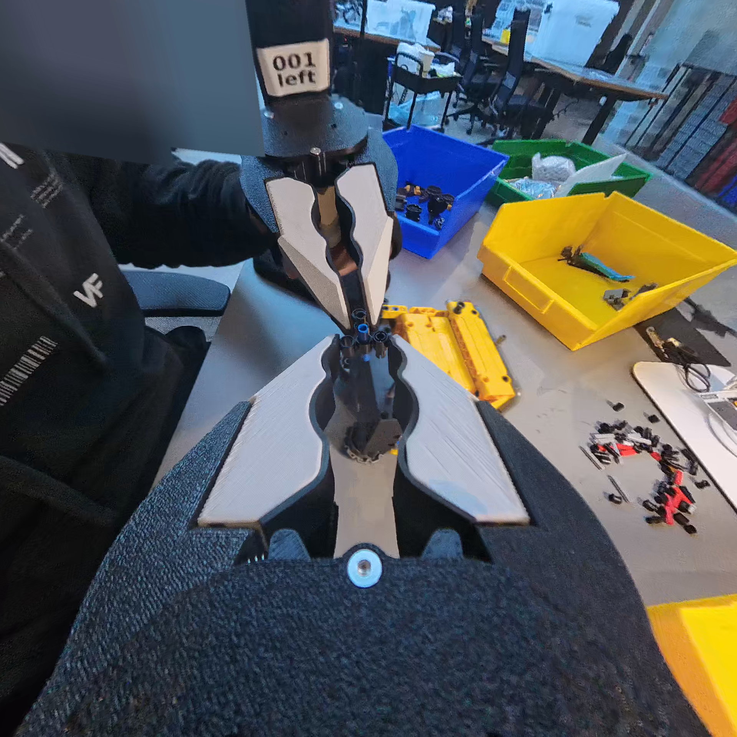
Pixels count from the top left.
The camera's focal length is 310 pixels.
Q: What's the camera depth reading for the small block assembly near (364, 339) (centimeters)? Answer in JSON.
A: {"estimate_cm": 15}
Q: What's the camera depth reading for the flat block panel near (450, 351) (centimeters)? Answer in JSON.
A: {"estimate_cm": 23}
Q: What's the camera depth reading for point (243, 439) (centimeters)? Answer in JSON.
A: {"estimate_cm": 8}
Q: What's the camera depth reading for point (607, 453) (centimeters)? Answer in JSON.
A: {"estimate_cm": 31}
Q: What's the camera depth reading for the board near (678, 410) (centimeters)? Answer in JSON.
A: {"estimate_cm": 36}
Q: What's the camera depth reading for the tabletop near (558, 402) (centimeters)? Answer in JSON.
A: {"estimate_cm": 35}
